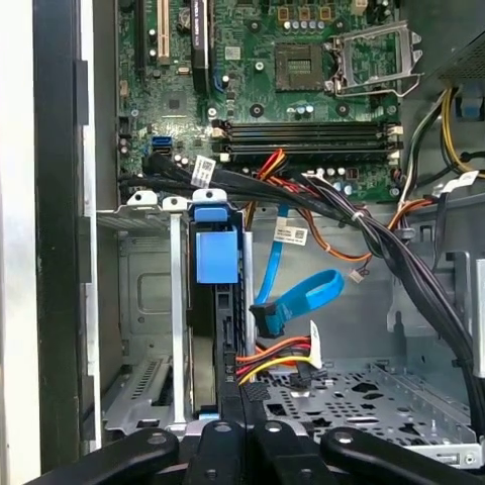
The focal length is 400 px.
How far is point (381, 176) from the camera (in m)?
0.348
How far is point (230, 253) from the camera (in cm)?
20.5
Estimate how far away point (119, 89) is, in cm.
34.4
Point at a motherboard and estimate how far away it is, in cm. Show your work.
Location: (231, 81)
Edges: (119, 98), (398, 101)
Size in pixels = sqrt((398 - 119)^2 + (101 - 98)^2) = 279 px
Actual size ≈ 24.2 cm
Distance from the camera = focal length * actual size / size in pixels = 400 * 24.2 / 279 = 34.7 cm
